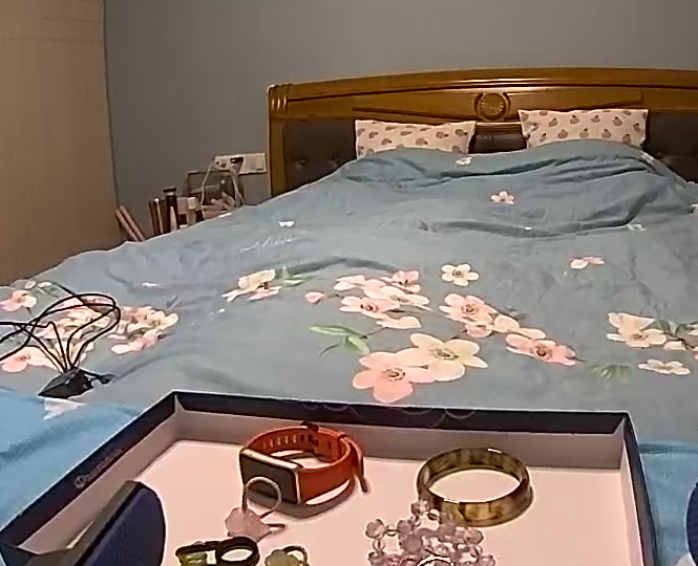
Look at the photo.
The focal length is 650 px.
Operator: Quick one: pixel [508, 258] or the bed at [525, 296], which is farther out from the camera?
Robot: Pixel [508, 258].
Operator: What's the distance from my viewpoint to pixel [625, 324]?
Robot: 858 mm.
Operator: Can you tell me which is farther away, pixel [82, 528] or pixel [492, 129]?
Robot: Pixel [492, 129].
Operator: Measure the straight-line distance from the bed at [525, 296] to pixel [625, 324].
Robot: 165 mm.
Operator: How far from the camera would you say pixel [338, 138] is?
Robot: 2452 mm.
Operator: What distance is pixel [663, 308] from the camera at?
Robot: 899 mm.
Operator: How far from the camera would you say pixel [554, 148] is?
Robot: 1958 mm.
